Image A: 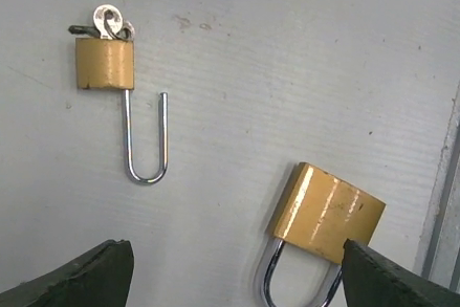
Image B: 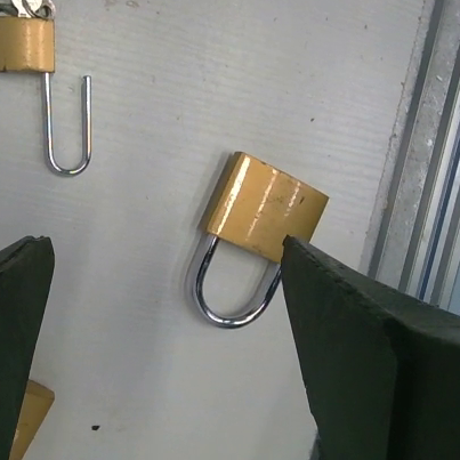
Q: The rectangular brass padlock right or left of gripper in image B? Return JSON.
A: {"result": "left"}
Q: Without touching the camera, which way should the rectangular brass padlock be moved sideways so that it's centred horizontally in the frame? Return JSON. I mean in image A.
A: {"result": "right"}
